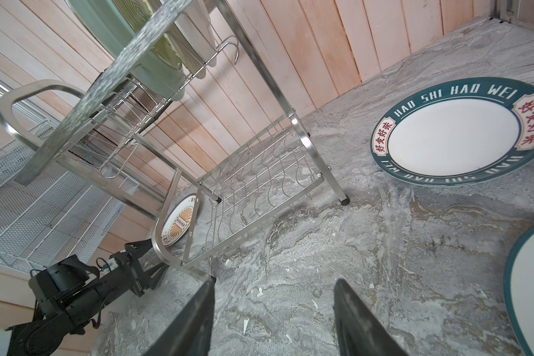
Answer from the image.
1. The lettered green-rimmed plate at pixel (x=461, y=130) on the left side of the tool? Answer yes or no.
No.
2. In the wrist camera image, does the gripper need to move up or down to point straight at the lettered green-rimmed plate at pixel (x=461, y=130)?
Up.
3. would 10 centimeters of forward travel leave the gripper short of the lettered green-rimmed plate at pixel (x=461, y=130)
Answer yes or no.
Yes.
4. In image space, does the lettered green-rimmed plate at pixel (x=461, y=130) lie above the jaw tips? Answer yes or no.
Yes.
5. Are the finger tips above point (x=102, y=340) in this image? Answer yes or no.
Yes.
